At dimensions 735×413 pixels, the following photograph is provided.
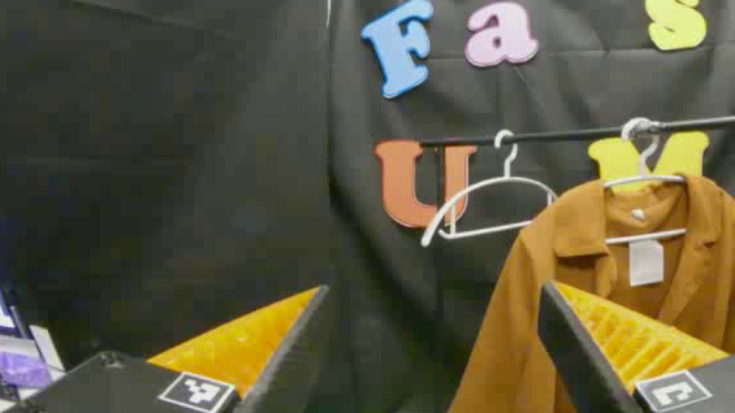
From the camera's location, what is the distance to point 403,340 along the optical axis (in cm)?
131.0

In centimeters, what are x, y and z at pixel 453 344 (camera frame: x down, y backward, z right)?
(48.5, -119.3, 23.1)

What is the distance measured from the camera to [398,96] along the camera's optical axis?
1.189 metres

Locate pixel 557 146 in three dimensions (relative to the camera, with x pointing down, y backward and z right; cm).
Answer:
(-16.5, -99.8, 48.8)

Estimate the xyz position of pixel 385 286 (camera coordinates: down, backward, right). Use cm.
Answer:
(29.0, -131.4, 4.8)

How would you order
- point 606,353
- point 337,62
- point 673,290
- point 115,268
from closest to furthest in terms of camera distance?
point 606,353 → point 673,290 → point 115,268 → point 337,62

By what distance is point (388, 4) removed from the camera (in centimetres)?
117.0

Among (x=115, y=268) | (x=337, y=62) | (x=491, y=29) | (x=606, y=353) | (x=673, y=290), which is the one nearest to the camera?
(x=606, y=353)

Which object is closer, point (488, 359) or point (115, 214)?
point (488, 359)

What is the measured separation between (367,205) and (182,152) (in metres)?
0.583

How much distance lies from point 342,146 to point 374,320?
24.88 inches

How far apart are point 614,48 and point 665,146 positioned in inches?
13.09

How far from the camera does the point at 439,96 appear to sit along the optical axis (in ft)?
3.719

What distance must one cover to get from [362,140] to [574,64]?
663mm

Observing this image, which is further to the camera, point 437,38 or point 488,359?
point 437,38

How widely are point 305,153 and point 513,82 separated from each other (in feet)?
2.054

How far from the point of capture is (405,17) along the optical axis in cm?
113.7

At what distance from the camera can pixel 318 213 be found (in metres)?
1.230

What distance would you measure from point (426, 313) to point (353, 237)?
1.143ft

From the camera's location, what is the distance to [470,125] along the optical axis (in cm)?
110.9

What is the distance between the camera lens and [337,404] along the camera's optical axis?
1.279 meters

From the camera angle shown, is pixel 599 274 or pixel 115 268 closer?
pixel 599 274

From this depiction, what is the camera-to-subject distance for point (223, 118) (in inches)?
38.31
